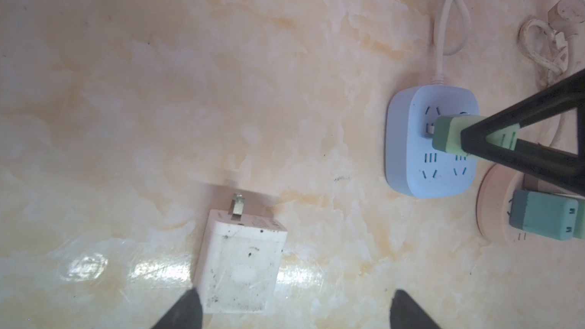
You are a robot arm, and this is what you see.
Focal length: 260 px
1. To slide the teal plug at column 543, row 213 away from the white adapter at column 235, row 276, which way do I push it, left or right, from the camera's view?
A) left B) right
B
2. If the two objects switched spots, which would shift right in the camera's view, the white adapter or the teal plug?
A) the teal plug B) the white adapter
B
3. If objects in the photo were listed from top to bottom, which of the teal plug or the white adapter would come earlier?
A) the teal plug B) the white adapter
A
